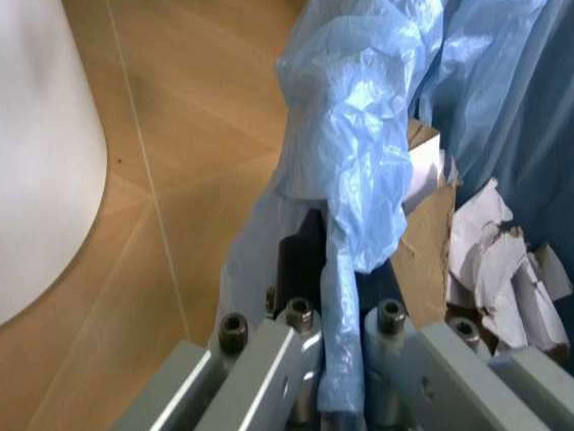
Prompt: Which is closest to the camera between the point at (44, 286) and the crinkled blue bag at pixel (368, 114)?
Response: The crinkled blue bag at pixel (368, 114) sits closer.

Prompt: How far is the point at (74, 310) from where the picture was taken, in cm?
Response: Estimated at 40.0 centimeters.

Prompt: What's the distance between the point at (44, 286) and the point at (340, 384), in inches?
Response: Estimated: 16.6 inches.

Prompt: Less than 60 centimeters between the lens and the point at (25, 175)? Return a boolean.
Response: True

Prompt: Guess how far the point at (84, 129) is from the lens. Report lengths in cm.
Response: I'd estimate 37.8 centimeters.

